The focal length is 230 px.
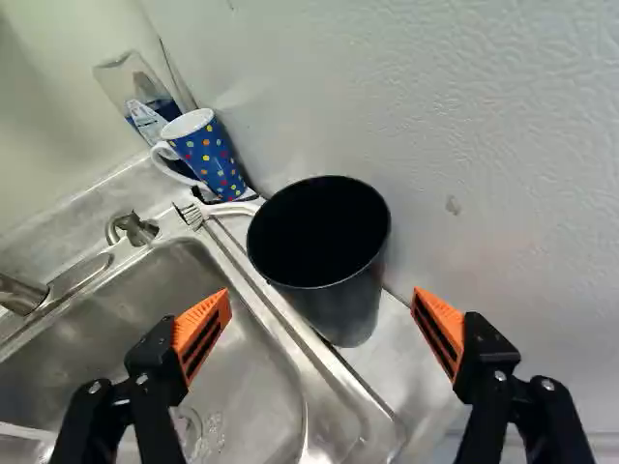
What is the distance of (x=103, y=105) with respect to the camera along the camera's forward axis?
39.2 cm

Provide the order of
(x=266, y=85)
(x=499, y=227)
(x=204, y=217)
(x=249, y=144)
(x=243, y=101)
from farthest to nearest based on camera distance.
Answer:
(x=204, y=217), (x=249, y=144), (x=243, y=101), (x=266, y=85), (x=499, y=227)

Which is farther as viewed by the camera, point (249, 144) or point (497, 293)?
point (249, 144)

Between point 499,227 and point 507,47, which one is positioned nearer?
point 507,47

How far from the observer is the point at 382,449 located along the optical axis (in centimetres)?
19.6

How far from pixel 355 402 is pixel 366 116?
0.246 meters

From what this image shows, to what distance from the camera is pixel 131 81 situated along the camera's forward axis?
349 mm

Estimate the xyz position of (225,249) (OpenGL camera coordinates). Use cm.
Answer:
(-15.3, -1.5, -38.2)

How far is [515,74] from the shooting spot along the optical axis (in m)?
0.080

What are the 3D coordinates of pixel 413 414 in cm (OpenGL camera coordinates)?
(8.6, -15.7, -20.8)

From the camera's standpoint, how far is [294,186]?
0.171 meters

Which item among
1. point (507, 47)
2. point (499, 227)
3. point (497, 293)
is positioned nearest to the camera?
point (507, 47)

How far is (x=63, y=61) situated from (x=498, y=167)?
57.7 centimetres

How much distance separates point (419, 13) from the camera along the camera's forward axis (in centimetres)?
9.0

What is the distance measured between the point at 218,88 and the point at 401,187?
0.960 ft

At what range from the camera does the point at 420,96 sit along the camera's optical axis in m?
0.111

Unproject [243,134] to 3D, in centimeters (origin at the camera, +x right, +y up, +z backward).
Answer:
(-11.1, 15.8, -34.3)

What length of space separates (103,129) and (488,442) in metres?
0.620

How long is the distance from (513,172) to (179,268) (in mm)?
510

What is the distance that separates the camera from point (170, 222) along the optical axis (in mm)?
457

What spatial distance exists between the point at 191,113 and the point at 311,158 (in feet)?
0.953

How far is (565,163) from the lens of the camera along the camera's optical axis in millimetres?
85

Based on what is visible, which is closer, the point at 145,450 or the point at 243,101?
the point at 145,450
